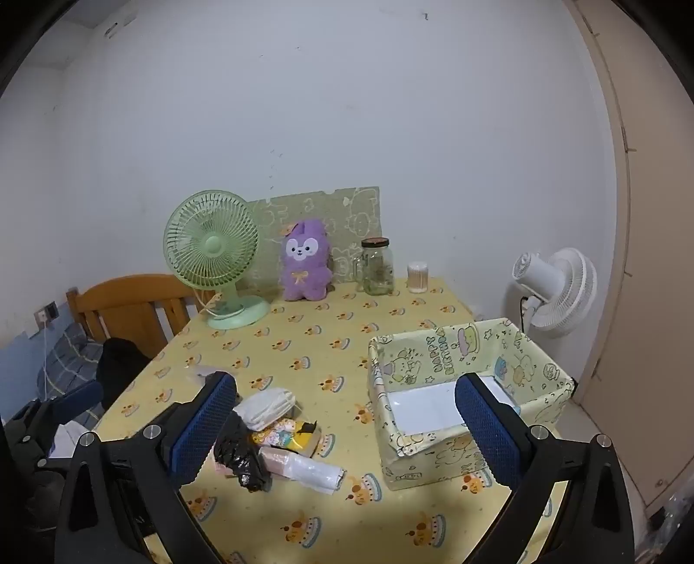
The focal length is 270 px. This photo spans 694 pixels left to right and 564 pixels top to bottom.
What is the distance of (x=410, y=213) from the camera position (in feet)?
2.403

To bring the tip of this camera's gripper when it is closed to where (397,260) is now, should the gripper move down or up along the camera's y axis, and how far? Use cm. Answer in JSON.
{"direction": "up", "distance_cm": 15.0}

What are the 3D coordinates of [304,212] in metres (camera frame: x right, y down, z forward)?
(-0.117, -0.248, 0.739)

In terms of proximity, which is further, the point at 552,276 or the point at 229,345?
the point at 552,276

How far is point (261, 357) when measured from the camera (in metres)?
0.482

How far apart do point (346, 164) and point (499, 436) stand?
748 mm

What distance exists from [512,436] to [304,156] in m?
0.773

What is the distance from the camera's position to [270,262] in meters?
0.795

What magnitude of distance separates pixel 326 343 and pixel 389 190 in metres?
0.470

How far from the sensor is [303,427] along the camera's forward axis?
0.948ft

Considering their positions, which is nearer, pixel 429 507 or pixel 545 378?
pixel 429 507

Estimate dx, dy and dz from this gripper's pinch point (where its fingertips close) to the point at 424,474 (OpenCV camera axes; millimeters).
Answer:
(71, 122, 66)

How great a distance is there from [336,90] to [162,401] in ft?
2.816

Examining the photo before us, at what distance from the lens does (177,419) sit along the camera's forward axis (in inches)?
2.57

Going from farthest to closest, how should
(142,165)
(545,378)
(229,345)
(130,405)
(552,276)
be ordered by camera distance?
(142,165) > (552,276) > (229,345) > (130,405) > (545,378)

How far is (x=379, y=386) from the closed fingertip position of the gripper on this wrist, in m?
0.124

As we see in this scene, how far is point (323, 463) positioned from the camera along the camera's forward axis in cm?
24.5

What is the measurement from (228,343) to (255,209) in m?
0.409

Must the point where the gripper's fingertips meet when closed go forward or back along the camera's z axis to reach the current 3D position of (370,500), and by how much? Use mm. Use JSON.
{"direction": "forward", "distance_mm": 83}

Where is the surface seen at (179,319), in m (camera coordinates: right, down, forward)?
(-0.602, 0.075, 0.842)

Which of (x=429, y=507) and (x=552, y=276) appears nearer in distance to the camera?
(x=429, y=507)

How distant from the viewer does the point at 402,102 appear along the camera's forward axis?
60.5 centimetres

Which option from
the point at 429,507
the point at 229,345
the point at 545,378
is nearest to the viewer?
the point at 429,507

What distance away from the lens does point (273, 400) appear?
30.3 cm

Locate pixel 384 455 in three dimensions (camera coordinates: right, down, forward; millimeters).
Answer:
(35, 141, 211)

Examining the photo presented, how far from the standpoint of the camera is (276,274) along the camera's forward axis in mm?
809

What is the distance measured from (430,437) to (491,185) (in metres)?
0.789
